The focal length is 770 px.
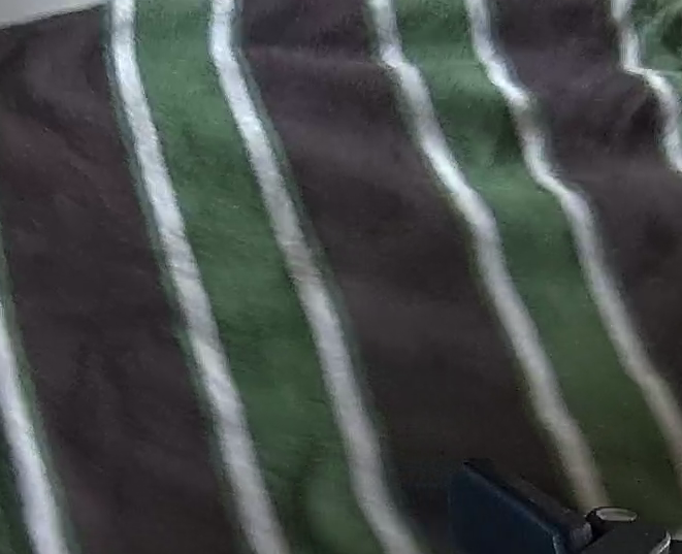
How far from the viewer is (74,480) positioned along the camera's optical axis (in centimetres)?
16.3

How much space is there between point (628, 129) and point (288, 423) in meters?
0.129

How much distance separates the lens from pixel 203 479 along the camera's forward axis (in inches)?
6.55

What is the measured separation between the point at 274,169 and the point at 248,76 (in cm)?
3.0

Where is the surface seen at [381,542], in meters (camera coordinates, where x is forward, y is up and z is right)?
(0.165, -0.059, 0.010)

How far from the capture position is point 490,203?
198 mm

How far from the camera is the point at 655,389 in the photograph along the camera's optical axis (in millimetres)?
184

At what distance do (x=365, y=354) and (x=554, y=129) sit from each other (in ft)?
0.283

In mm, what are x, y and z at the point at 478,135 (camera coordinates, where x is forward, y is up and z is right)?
(208, 38, 38)

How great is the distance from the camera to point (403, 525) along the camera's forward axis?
6.56 inches

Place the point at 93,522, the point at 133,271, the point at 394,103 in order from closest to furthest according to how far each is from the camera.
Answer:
1. the point at 93,522
2. the point at 133,271
3. the point at 394,103

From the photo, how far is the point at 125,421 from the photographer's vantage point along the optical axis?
169mm

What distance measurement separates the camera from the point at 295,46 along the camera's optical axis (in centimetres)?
21.4

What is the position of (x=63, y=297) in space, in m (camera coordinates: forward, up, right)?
(0.178, -0.005, -0.067)

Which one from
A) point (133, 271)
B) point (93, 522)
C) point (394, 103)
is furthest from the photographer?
point (394, 103)

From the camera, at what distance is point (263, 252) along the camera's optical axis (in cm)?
18.8

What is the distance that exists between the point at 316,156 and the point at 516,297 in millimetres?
63

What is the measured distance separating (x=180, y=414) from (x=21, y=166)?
0.079 m

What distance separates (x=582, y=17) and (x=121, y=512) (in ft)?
0.642

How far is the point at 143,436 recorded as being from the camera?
16.8 cm

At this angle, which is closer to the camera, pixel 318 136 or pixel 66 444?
pixel 66 444

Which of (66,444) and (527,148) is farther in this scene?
(527,148)

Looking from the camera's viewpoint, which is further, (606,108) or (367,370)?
(606,108)
